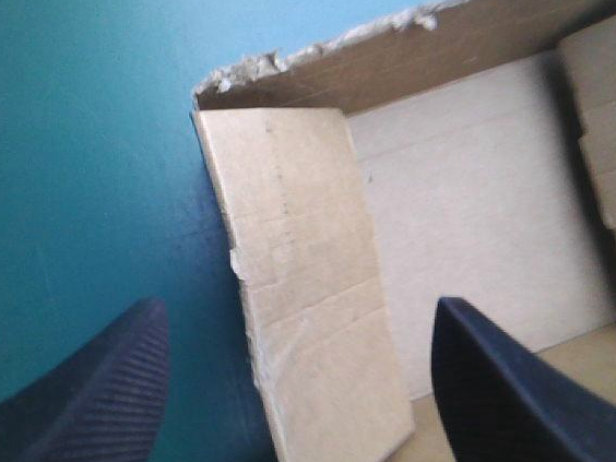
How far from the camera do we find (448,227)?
329 mm

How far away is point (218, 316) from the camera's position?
12.36 inches

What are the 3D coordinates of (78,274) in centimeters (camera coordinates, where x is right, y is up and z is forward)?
(-12.9, -2.4, 30.5)

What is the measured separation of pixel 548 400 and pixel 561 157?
297 millimetres

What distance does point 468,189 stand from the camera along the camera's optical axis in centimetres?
33.4

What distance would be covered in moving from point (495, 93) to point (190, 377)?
0.250 meters

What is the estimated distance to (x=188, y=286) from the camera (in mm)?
312

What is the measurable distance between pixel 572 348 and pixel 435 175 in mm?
125

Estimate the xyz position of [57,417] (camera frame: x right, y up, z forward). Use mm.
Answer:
(-33, -25, 73)

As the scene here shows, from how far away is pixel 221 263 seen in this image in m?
0.315

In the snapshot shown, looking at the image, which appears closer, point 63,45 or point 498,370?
point 498,370

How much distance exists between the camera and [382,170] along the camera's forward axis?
323 millimetres

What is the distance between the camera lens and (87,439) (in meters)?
0.079

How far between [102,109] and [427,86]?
0.629 feet

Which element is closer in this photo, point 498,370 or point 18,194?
point 498,370

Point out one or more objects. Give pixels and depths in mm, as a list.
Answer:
- box (468, 201): 333 mm

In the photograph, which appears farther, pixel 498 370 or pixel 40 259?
pixel 40 259

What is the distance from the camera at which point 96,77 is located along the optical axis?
1.013ft
